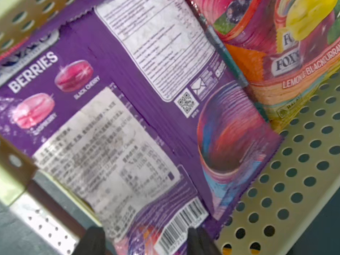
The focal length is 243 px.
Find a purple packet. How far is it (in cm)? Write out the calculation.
Pixel: (125, 102)
Edges: (49, 22), (230, 215)
Span in pixels = sqrt((230 - 49)**2 + (215 - 22)**2) = 265 px
Physical span ~ 16.0 cm
Distance = focal length * physical span / span in pixels = 243 * 16.0 / 265 = 14.7 cm
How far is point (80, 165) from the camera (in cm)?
12.8
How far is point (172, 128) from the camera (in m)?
0.15
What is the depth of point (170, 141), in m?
0.15
